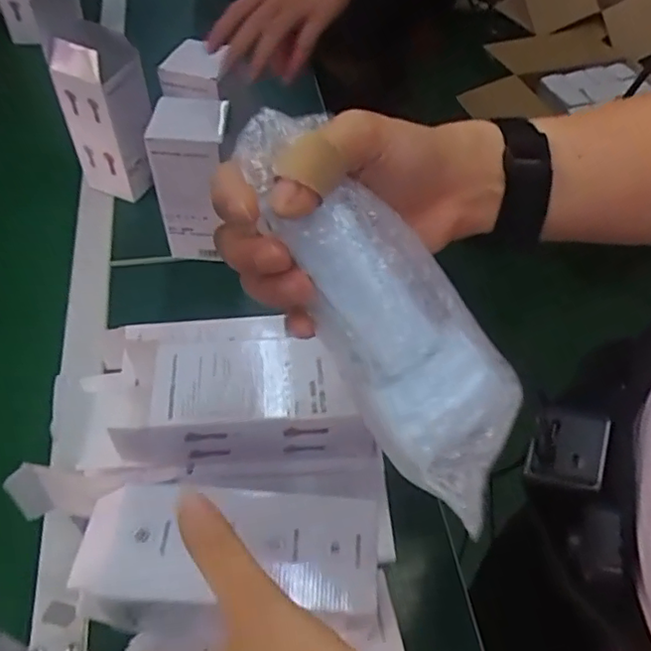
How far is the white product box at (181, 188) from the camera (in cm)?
65.8
